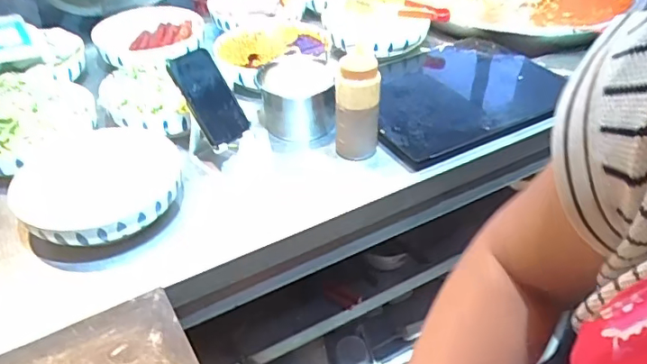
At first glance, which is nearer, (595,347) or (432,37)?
(595,347)

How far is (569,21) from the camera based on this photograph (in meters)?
1.200

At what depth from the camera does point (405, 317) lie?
1.250 metres

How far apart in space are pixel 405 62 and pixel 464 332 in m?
0.864

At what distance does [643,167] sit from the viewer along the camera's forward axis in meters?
0.224

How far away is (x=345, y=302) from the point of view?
104.9cm

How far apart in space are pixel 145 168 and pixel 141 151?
4.9 cm

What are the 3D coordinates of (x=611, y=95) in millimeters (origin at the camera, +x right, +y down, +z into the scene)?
(131, -39, 246)

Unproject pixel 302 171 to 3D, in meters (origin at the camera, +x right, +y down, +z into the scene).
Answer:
(-0.037, -0.018, 0.944)

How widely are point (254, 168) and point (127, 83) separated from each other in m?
0.265

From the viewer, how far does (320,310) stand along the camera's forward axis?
101.8 cm

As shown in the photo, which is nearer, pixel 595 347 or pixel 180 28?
pixel 595 347

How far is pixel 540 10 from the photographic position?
1.271 m

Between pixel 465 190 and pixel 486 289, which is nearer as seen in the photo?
pixel 486 289

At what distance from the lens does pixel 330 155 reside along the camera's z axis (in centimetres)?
90.4

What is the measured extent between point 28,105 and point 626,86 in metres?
0.843

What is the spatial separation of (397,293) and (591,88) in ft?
2.960

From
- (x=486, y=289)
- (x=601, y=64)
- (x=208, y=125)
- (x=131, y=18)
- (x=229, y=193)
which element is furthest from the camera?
(x=131, y=18)

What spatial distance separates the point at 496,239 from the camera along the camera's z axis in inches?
14.34

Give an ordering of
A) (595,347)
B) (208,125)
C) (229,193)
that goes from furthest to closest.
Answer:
(229,193), (208,125), (595,347)

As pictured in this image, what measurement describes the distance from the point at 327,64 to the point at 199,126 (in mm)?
278

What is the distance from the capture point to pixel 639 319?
0.208 metres

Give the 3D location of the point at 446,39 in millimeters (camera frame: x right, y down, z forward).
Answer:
(267, -310, 1173)
